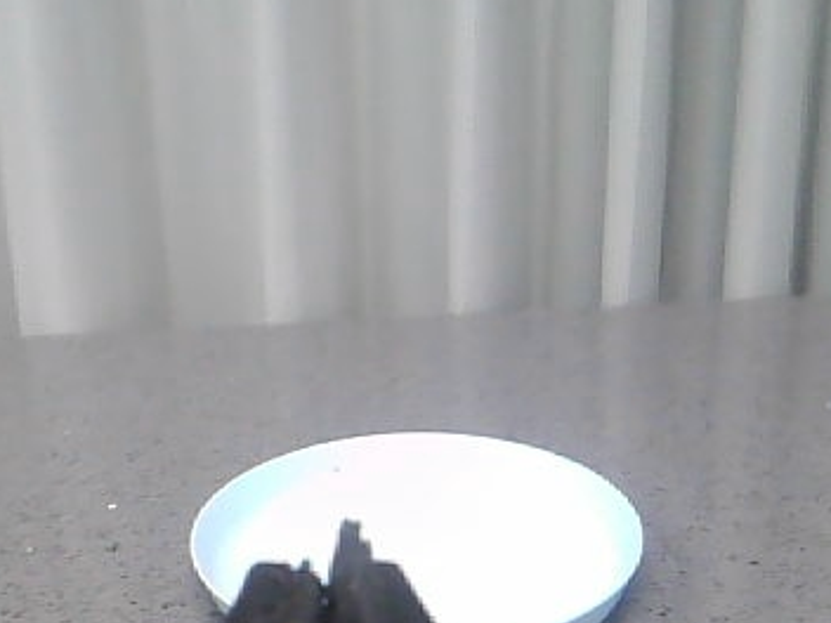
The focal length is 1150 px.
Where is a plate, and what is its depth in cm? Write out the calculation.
Pixel: (513, 541)
Endpoints: (221, 489), (622, 587)
Span in the image = √((622 - 221)² + (587 - 489)²) = 413 px
Physical span ≈ 17.9 cm
Distance from the camera = focal length · physical span / span in the image = 1150 · 17.9 / 413 = 49.8 cm
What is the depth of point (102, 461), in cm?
60.7
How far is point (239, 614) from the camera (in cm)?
10.7
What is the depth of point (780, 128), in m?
0.779
